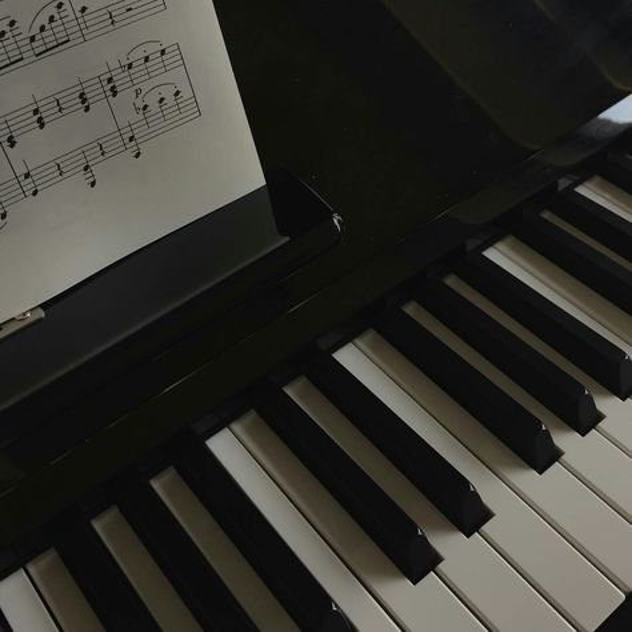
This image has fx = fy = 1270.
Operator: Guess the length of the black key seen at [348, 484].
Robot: Approximately 86 mm
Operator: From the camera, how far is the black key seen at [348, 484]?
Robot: Approximately 438 mm
